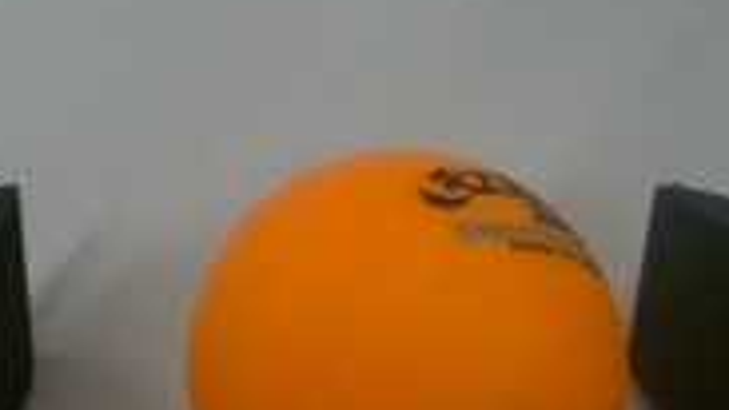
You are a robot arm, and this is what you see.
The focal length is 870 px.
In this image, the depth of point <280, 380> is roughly 67 mm.
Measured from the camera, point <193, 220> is 110 mm away.
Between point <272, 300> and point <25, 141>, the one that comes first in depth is point <272, 300>.
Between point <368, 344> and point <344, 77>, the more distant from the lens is point <344, 77>.
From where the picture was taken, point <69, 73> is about 119 mm away.
